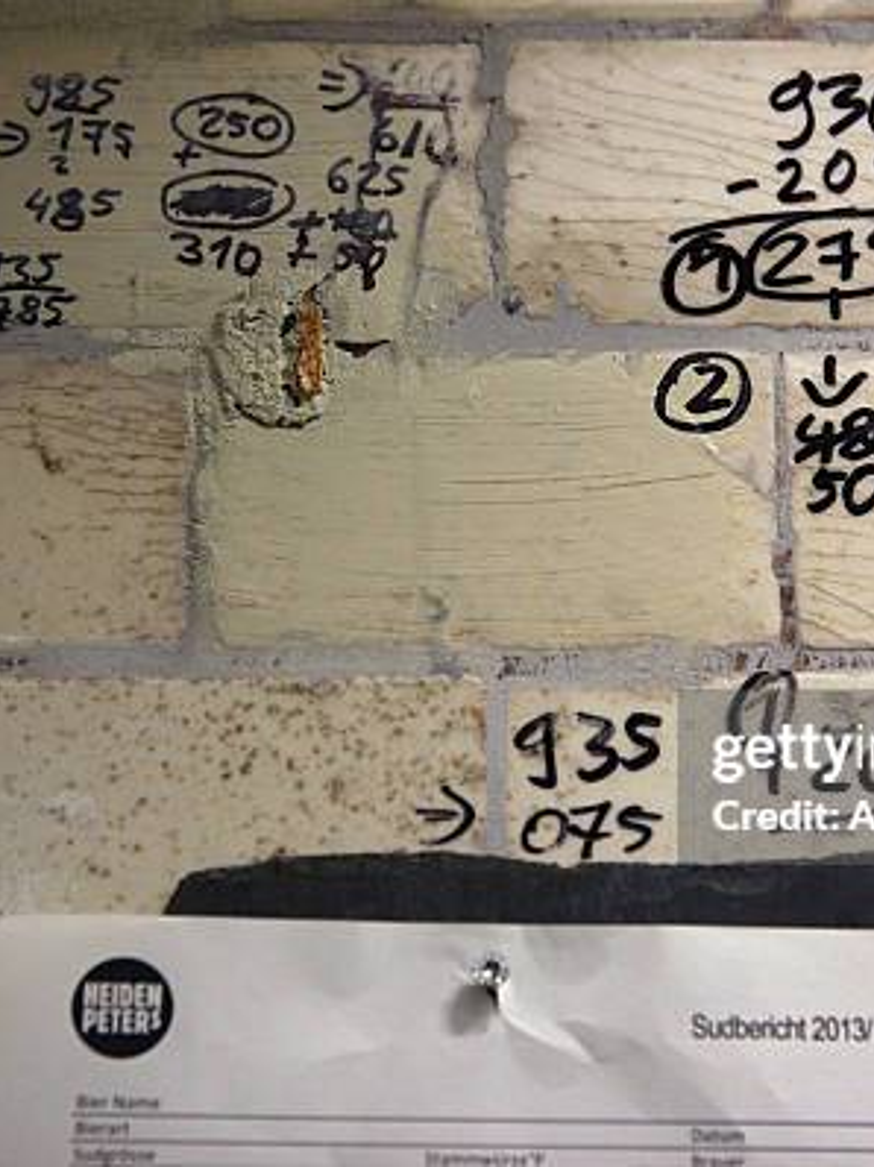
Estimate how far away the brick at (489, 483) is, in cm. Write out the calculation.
Edge pixels: (198, 505), (772, 497)
Real size ≈ 12.5 cm
Size in pixels = sqrt((772 - 198)^2 + (505 - 497)^2) = 574 px
Focal length ≈ 1610 px
Distance = focal length * real size / size in pixels = 1610 * 12.5 / 574 = 35.1 cm
